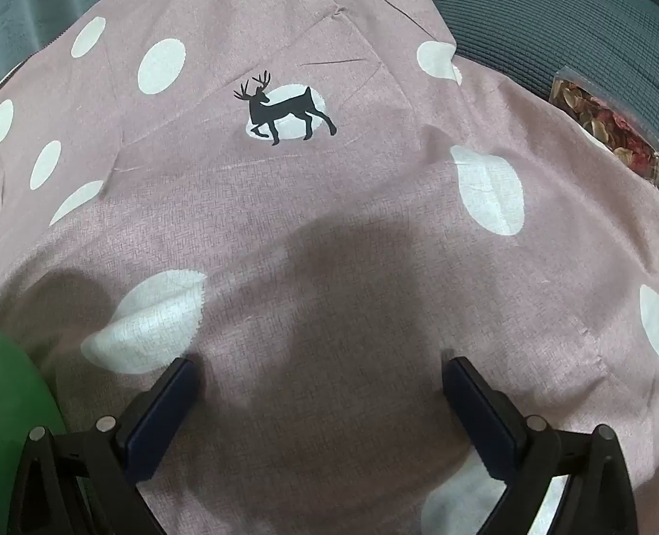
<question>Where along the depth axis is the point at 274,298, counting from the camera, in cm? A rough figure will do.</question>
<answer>approx. 12 centimeters</answer>
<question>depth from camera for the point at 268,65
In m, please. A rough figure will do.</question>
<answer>approx. 0.21 meters</answer>
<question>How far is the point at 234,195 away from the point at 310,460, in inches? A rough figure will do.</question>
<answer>approx. 6 inches</answer>
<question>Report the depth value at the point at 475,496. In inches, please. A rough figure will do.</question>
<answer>approx. 3 inches</answer>
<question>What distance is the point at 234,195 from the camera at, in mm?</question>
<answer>approx. 178 millimeters</answer>
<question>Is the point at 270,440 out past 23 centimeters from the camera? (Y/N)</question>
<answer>N</answer>
